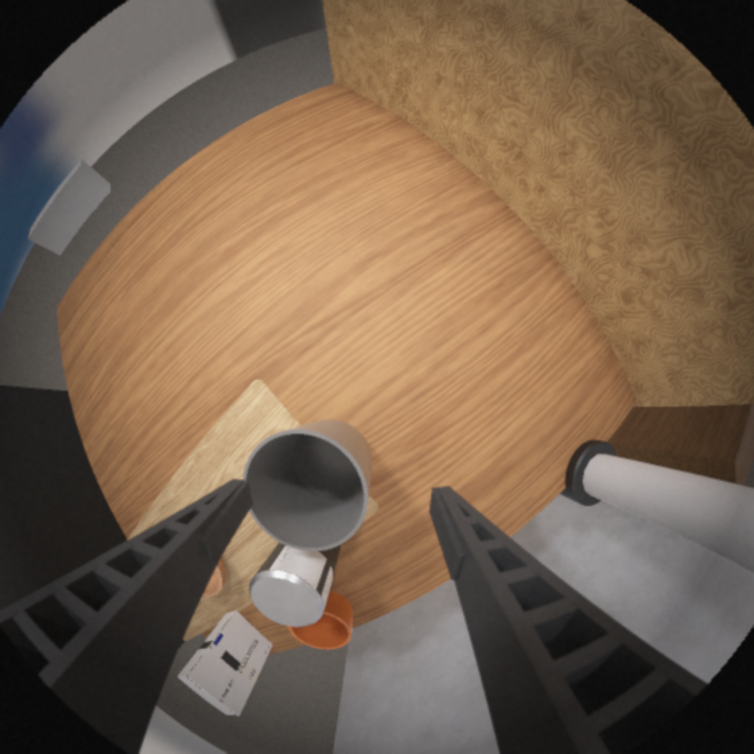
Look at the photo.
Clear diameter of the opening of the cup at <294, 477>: 9 cm
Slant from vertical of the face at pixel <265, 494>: 0°
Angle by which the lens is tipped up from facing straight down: 5°
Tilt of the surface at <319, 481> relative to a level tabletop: 0°
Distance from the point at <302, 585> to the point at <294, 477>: 13 cm
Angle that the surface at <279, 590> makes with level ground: 0°
